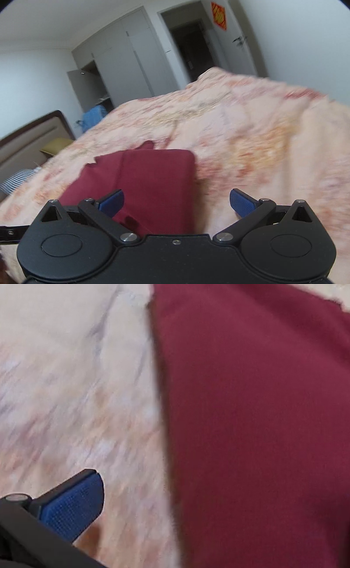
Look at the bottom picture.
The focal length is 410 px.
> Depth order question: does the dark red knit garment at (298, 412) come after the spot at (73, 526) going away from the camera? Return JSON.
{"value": true}
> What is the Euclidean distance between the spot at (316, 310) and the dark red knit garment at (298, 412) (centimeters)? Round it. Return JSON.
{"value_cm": 13}
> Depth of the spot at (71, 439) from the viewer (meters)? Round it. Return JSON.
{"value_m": 0.20}
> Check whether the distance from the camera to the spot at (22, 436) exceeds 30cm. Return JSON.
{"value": false}
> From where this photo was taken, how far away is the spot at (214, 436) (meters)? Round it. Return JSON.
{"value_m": 0.19}
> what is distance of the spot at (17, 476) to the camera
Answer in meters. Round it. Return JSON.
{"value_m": 0.17}
